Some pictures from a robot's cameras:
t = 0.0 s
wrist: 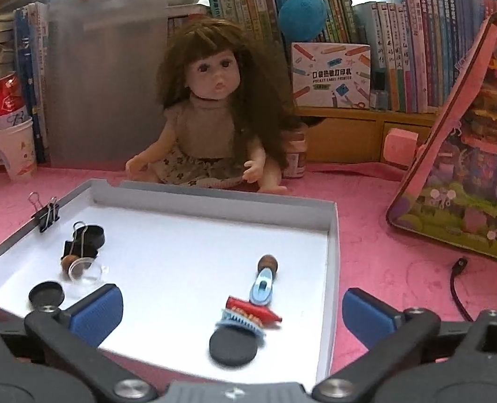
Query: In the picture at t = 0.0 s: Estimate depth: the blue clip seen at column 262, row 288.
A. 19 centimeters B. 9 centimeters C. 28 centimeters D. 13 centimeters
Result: C.
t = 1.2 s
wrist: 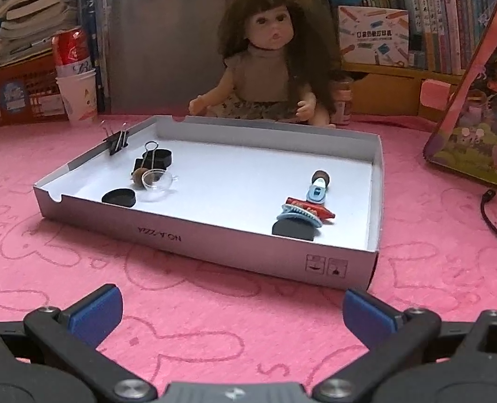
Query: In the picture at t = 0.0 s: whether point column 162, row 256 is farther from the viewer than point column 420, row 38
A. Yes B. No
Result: B.
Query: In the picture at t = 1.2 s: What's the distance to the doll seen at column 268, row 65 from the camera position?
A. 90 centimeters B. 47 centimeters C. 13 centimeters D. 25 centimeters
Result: B.
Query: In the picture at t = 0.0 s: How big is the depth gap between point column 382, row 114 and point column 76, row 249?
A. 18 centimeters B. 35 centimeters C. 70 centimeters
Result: A.
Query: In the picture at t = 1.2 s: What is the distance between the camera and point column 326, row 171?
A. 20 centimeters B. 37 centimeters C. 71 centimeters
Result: B.
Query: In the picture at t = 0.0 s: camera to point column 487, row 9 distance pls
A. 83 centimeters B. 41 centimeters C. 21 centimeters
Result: B.
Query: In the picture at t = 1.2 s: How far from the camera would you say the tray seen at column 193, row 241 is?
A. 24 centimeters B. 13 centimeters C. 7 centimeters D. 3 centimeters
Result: A.
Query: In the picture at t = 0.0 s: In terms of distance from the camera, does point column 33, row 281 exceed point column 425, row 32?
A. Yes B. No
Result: B.
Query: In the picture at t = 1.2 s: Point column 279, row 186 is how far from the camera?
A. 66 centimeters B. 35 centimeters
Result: B.
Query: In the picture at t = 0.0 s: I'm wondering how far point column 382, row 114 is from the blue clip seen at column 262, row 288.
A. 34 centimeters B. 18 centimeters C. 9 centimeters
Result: A.
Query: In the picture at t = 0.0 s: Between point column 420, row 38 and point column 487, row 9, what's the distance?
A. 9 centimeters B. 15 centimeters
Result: B.
